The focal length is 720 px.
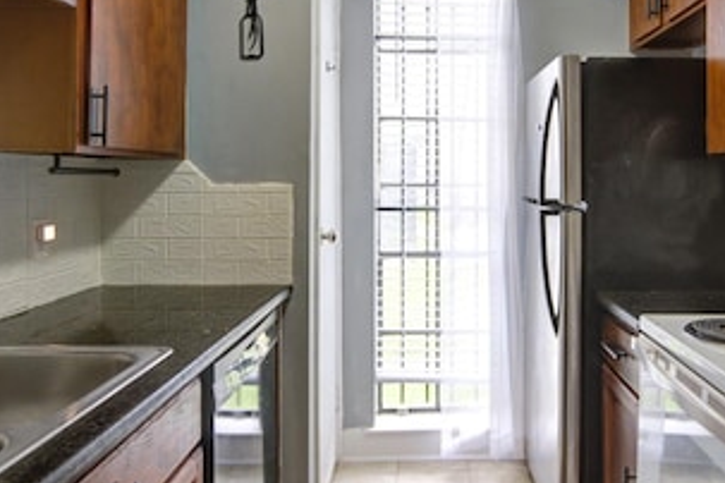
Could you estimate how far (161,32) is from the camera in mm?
2304

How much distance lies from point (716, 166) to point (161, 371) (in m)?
1.77

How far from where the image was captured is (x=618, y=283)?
2.28 m

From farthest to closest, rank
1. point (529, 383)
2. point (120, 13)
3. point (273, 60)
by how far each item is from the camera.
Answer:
point (529, 383), point (273, 60), point (120, 13)

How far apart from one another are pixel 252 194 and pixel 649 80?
4.54 ft

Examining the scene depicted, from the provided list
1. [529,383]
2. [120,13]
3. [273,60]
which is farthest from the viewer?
[529,383]

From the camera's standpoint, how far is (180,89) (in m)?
2.47

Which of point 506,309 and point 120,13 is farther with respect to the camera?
point 506,309

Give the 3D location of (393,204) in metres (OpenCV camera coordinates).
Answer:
(0.15, -0.18, 3.29)

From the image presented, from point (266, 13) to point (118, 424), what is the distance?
164 cm

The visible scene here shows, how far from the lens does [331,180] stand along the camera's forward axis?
116 inches

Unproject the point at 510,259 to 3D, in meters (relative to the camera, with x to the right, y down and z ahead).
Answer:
(0.66, 0.07, 3.12)

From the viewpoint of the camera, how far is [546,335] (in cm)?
256

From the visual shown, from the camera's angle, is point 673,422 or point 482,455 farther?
point 482,455

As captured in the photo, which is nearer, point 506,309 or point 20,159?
point 20,159

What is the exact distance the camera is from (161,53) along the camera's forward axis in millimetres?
2303

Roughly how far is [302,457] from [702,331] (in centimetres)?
146

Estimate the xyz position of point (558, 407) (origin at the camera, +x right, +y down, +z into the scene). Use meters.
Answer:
(0.66, 0.54, 2.39)

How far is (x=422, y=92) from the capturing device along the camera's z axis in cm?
321

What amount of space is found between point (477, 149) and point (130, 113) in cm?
153

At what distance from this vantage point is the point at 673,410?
1.59m

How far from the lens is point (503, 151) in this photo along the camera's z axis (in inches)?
121

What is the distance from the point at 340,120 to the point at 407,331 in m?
1.00
